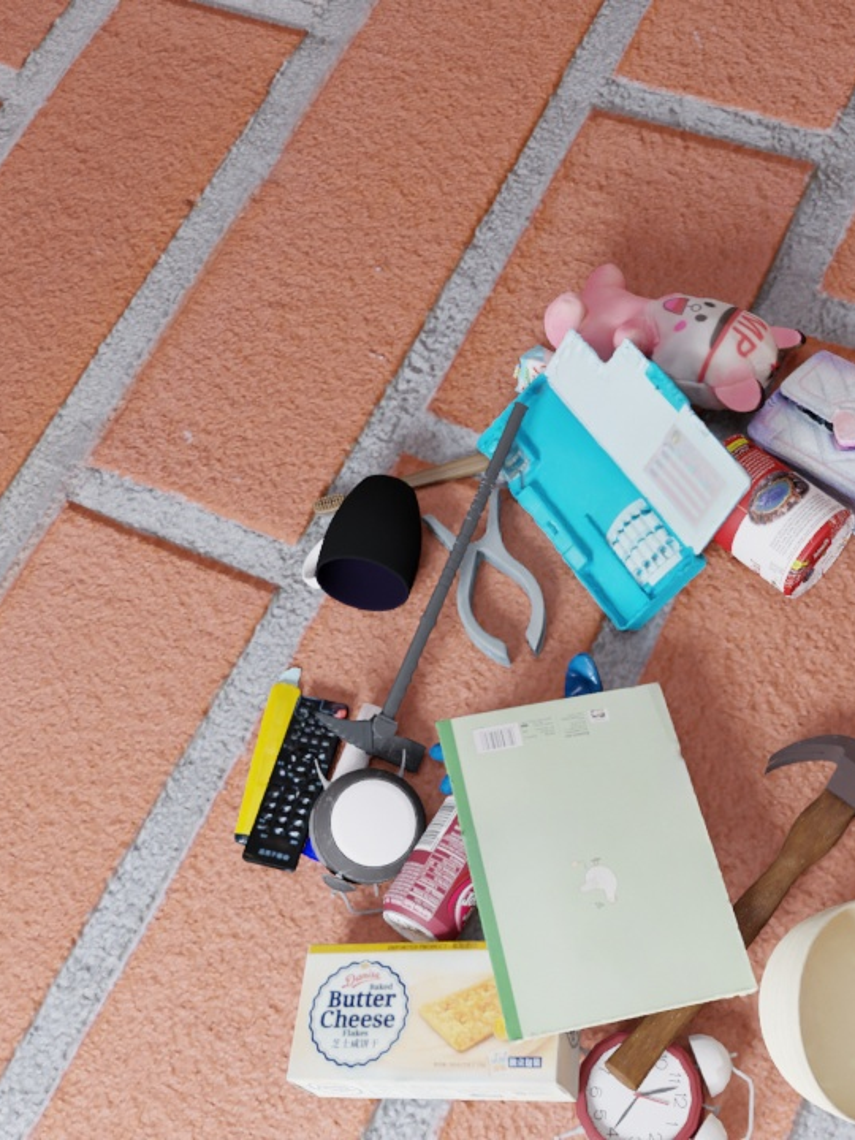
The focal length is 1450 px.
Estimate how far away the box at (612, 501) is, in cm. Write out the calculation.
Edges: (537, 373), (698, 574)
True size ≈ 21.6 cm
Apparent size = √((698 - 537)² + (574 - 373)²) = 258 px
Distance = focal length · true size / apparent size = 1450 · 21.6 / 258 = 121.4 cm
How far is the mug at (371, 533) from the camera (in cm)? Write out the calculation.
Edges: (373, 474), (373, 611)
True size ≈ 11.8 cm
Apparent size = 611 - 474 = 137 px
Distance = focal length · true size / apparent size = 1450 · 11.8 / 137 = 124.9 cm
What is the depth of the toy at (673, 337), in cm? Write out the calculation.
Edges: (559, 295), (771, 378)
True size ≈ 20.1 cm
Apparent size = √((771 - 559)² + (378 - 295)²) = 228 px
Distance = focal length · true size / apparent size = 1450 · 20.1 / 228 = 127.8 cm
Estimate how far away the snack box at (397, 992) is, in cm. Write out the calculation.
Edges: (289, 1051), (580, 1057)
True size ≈ 21.3 cm
Apparent size = √((580 - 289)² + (1057 - 1051)²) = 291 px
Distance = focal length · true size / apparent size = 1450 · 21.3 / 291 = 106.1 cm
